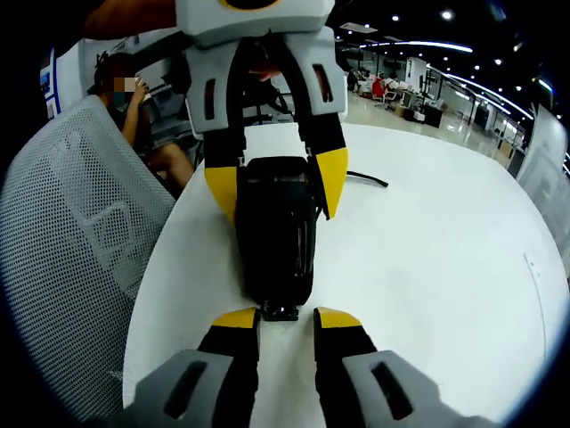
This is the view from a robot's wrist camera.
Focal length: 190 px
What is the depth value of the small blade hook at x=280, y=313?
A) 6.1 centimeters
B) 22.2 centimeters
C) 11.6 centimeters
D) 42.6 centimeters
C
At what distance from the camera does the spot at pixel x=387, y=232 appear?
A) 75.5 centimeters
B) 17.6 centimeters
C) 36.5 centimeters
B
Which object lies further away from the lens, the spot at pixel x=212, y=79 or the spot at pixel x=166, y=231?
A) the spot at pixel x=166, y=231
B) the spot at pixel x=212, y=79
A
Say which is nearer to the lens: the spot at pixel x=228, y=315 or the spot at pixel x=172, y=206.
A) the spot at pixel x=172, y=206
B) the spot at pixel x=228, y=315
B
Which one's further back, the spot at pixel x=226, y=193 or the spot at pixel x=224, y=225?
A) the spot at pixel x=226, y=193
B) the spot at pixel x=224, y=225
B
